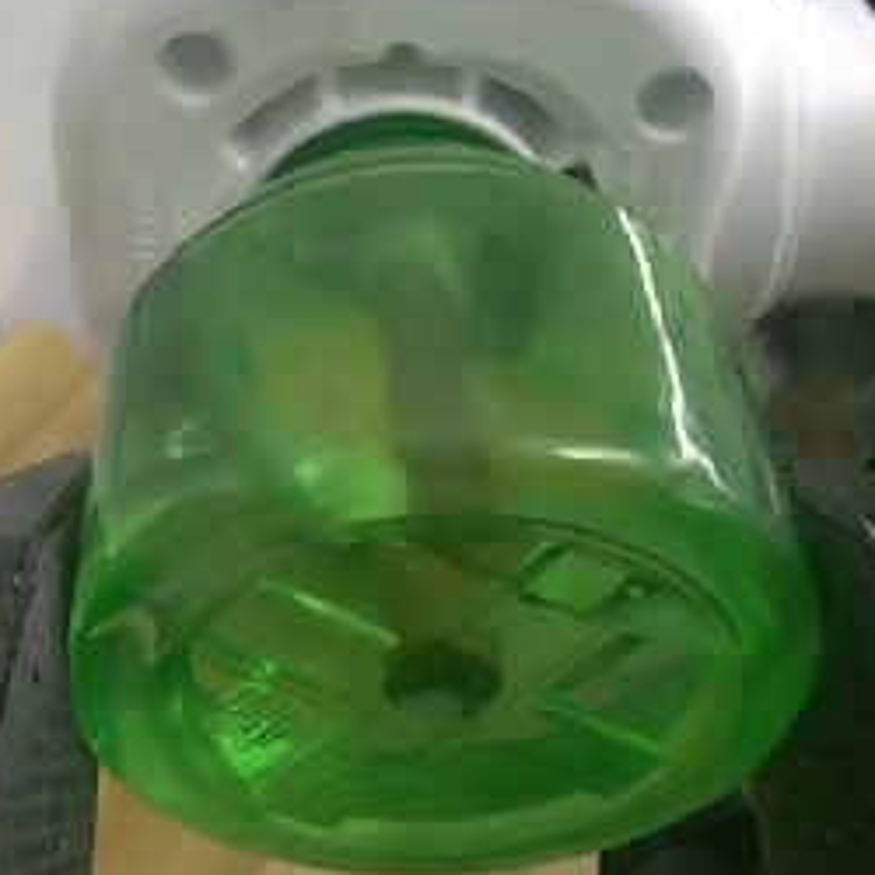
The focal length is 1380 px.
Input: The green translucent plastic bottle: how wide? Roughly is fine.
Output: roughly 4 centimetres
